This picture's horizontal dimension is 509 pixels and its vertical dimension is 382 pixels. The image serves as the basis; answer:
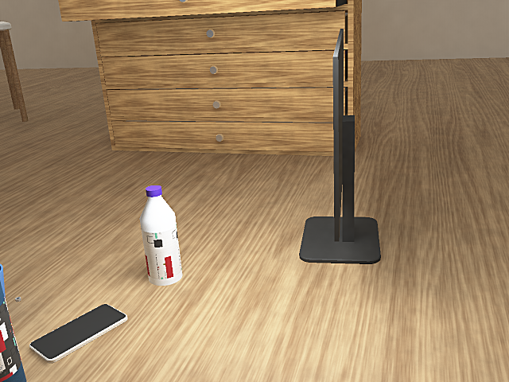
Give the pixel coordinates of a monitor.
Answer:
(322,227)

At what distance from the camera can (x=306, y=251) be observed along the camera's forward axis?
1140 mm

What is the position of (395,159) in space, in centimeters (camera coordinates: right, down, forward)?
(45.4, -10.1, 171.5)

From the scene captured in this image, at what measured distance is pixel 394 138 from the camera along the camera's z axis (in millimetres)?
1947

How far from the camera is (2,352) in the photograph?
2.481ft

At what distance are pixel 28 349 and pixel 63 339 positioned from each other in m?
0.059

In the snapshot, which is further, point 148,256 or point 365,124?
point 365,124

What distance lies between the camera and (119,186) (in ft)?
5.365

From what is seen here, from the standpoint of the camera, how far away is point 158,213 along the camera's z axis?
3.346ft

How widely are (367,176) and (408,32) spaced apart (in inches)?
97.72

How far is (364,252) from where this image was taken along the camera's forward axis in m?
1.121

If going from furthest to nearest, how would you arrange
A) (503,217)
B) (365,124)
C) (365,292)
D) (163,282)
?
(365,124), (503,217), (163,282), (365,292)

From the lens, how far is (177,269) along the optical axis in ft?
3.515

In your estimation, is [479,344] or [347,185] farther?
[347,185]

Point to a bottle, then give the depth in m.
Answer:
(160, 239), 1.029 m

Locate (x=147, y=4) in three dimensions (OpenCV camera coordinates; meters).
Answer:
(-0.315, -0.550, 1.572)

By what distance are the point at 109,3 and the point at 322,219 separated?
0.927 metres

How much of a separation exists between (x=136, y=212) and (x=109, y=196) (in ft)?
0.564

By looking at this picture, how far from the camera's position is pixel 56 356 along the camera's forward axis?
2.827 ft
